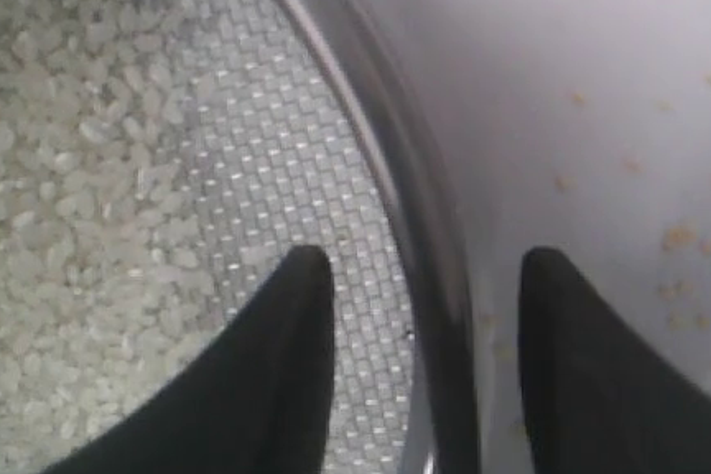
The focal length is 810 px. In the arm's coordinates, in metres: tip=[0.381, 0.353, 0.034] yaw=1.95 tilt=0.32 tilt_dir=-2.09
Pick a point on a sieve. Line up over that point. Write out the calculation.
Sieve: at (300, 145)
Going straight down, the gripper lands at: (433, 296)
Offset right in the picture ≈ -0.024 m
Offset up in the picture ≈ 0.024 m
Picture right, in the arm's axes = (cos(yaw), sin(yaw)) = (cos(1.95), sin(1.95)) = (-0.370, 0.929)
Picture up, in the arm's axes = (-sin(yaw), cos(yaw)) = (-0.929, -0.370)
Move = offset right · picture right + offset up · picture up = -0.024 · (-0.370, 0.929) + 0.024 · (-0.929, -0.370) = (-0.013, -0.031) m
Goal = tip + move = (0.381, 0.353) + (-0.013, -0.031) = (0.368, 0.322) m
Distance to move = √((-0.013)² + (-0.031)²) = 0.034 m
Lined up before moving (within 0.02 m)? 0.034 ≥ 0.02, so no
